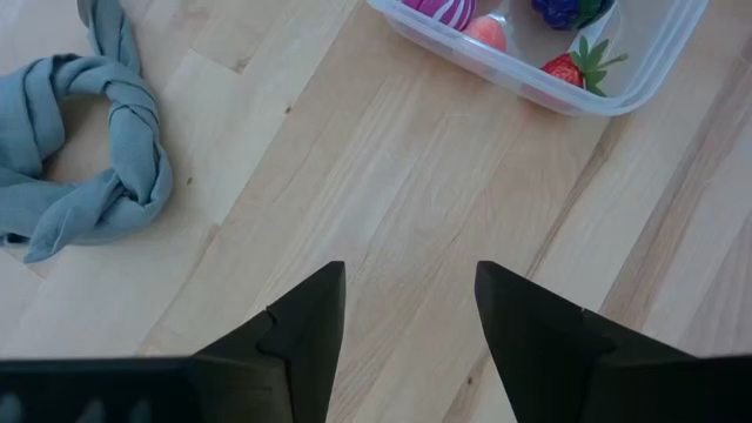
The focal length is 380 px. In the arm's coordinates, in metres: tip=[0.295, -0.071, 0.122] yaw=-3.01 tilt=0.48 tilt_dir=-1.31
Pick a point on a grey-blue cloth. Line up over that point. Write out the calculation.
Grey-blue cloth: pixel (55, 215)
Spot straight below the gripper: (410, 271)
Offset right in the image ≈ -0.201 m
Offset up in the image ≈ 0.034 m
Image right, in the arm's axes = (cos(yaw), sin(yaw)) = (cos(-3.01), sin(-3.01)) = (-0.991, -0.131)
Image up, in the arm's axes = (-sin(yaw), cos(yaw)) = (0.131, -0.991)
Move = offset right × image right + offset up × image up = -0.201 × (-0.991, -0.131) + 0.034 × (0.131, -0.991) = (0.204, -0.007) m
Goal = tip + move = (0.295, -0.071) + (0.204, -0.007) = (0.499, -0.078) m
Length of the move = √(0.204² + (-0.007)²) = 0.204 m
Already lined up (within 0.02 m)? 0.204 ≥ 0.02, so no
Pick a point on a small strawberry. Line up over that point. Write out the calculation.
Small strawberry: pixel (578, 68)
Spot straight below the gripper: (410, 271)
Offset right in the image ≈ 0.097 m
Offset up in the image ≈ 0.113 m
Image right, in the arm's axes = (cos(yaw), sin(yaw)) = (cos(-3.01), sin(-3.01)) = (-0.991, -0.131)
Image up, in the arm's axes = (-sin(yaw), cos(yaw)) = (0.131, -0.991)
Move = offset right × image right + offset up × image up = 0.097 × (-0.991, -0.131) + 0.113 × (0.131, -0.991) = (-0.081, -0.125) m
Goal = tip + move = (0.295, -0.071) + (-0.081, -0.125) = (0.214, -0.196) m
Length of the move = √((-0.081)² + (-0.125)²) = 0.149 m
Already lined up (within 0.02 m)? 0.149 ≥ 0.02, so no
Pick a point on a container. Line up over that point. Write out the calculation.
Container: pixel (662, 35)
Spot straight below the gripper: (410, 271)
Offset right in the image ≈ 0.135 m
Offset up in the image ≈ 0.123 m
Image right, in the arm's axes = (cos(yaw), sin(yaw)) = (cos(-3.01), sin(-3.01)) = (-0.991, -0.131)
Image up, in the arm's axes = (-sin(yaw), cos(yaw)) = (0.131, -0.991)
Move = offset right × image right + offset up × image up = 0.135 × (-0.991, -0.131) + 0.123 × (0.131, -0.991) = (-0.118, -0.140) m
Goal = tip + move = (0.295, -0.071) + (-0.118, -0.140) = (0.177, -0.211) m
Length of the move = √((-0.118)² + (-0.140)²) = 0.183 m
Already lined up (within 0.02 m)? 0.183 ≥ 0.02, so no
